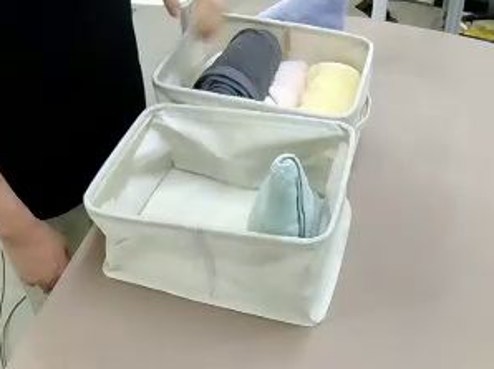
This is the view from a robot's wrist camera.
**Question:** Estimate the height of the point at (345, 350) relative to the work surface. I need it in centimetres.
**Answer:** Relative to the work surface, the height of the point at (345, 350) is 0.0 cm.

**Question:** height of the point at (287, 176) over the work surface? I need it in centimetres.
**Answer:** Measured up from the work surface, the point at (287, 176) is at 19.0 cm.

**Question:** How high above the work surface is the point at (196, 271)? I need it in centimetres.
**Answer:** The point at (196, 271) is 5.0 cm above the work surface.

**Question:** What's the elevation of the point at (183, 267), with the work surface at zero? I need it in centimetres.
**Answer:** Relative to the work surface, the height of the point at (183, 267) is 5.1 cm.

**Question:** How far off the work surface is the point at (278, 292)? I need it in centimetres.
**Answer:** Relative to the work surface, the height of the point at (278, 292) is 4.6 cm.

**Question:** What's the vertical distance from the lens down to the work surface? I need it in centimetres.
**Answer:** The lens's height over the work surface is 57.4 cm.

